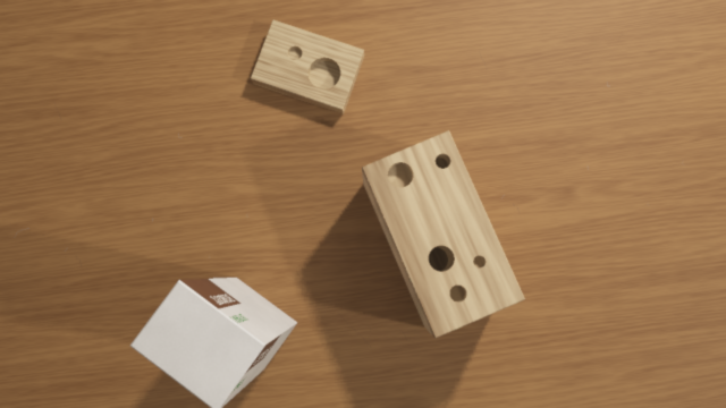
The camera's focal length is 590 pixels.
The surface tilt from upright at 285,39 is 90°.
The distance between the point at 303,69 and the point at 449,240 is 7 in.
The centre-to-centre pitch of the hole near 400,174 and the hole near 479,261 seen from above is 3 in.
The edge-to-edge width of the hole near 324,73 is 1 in.
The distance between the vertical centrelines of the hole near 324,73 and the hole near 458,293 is 7 in.
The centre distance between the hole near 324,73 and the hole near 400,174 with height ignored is 4 in.
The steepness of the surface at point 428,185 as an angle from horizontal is 0°.
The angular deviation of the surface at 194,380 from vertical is 90°.
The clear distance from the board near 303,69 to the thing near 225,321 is 6 in.
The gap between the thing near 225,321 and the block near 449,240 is 3 in.
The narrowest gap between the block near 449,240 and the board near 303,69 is 2 in.
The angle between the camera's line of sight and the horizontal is 83°.
